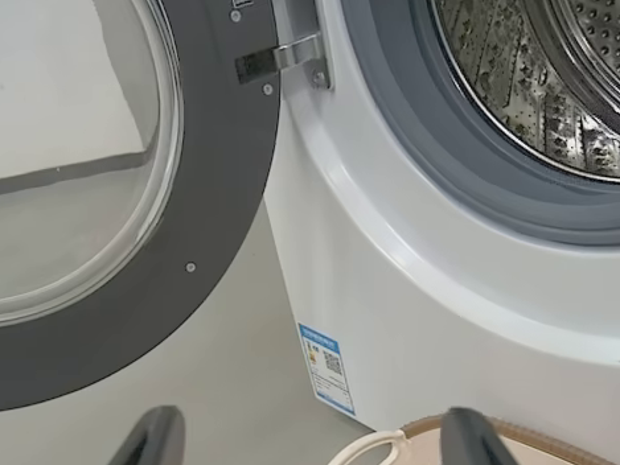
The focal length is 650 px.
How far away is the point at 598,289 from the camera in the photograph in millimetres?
468

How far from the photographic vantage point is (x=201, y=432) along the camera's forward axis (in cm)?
84.8

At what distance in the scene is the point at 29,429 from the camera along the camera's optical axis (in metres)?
0.926

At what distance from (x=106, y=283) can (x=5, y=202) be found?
0.315ft

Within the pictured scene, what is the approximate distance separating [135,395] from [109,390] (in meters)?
0.059

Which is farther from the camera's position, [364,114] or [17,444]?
[17,444]

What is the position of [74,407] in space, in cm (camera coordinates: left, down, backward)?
(36.3, 26.4, -95.1)

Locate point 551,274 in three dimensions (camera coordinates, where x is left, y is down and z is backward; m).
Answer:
(-0.180, 0.032, -0.494)

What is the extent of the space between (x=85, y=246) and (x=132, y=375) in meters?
0.541

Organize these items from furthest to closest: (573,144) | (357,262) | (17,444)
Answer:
1. (17,444)
2. (573,144)
3. (357,262)

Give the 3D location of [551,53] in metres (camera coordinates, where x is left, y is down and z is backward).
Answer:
(-0.290, -0.210, -0.848)

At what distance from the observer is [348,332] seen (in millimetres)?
692

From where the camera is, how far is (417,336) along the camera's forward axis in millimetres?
606

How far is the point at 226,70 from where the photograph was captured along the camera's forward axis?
21.28 inches

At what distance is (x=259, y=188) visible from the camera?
581mm

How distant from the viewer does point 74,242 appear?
51.1 centimetres

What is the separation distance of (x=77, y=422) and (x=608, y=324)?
754 millimetres

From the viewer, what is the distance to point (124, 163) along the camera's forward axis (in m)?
0.516

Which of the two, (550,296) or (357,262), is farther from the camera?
(357,262)

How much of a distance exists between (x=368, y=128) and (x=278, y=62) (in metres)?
0.091

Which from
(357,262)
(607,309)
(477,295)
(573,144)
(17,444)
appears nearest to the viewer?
(607,309)

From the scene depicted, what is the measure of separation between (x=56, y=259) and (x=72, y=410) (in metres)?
0.531
